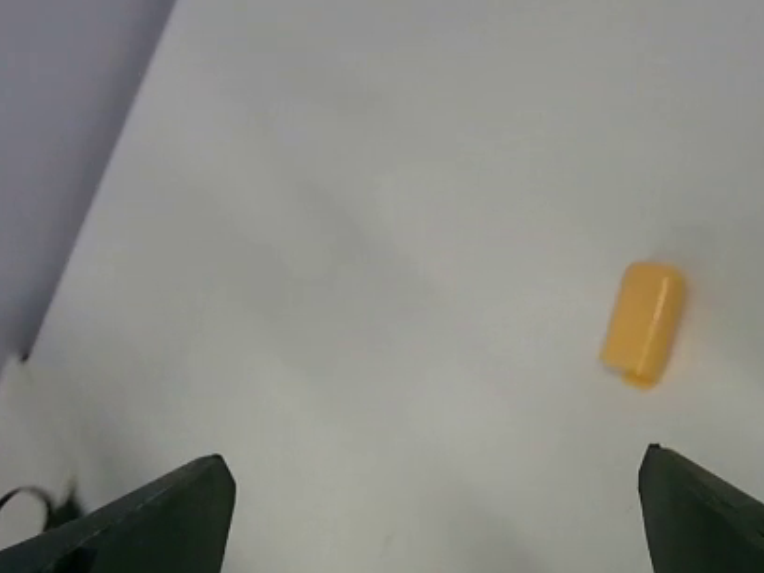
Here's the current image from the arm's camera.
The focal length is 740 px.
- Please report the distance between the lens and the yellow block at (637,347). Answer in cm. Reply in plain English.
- The yellow block at (637,347) sits 26.6cm from the camera.
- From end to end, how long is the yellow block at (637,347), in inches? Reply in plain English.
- A ruler laid along the yellow block at (637,347) would read about 1.7in.
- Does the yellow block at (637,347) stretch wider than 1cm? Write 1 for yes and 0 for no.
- 1
